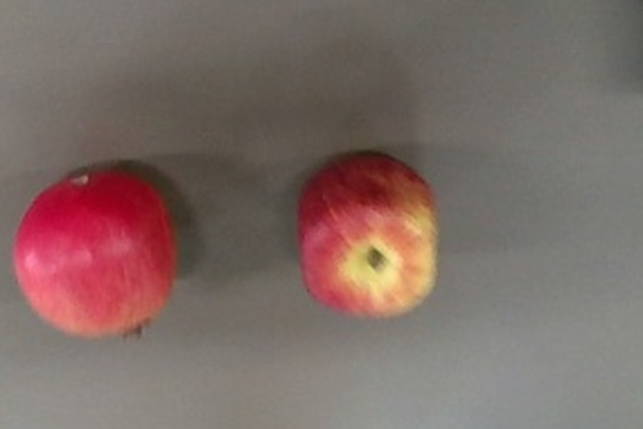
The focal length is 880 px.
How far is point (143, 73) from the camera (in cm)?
41.6
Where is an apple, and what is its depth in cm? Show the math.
Pixel: (366, 206)
Endpoints: (367, 152), (367, 314)
Size in the image = 314 - 152 = 162 px
Actual size ≈ 7.6 cm
Distance = focal length × actual size / size in the image = 880 × 7.6 / 162 = 41.3 cm
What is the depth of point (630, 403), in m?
0.512
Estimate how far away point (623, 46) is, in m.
0.401
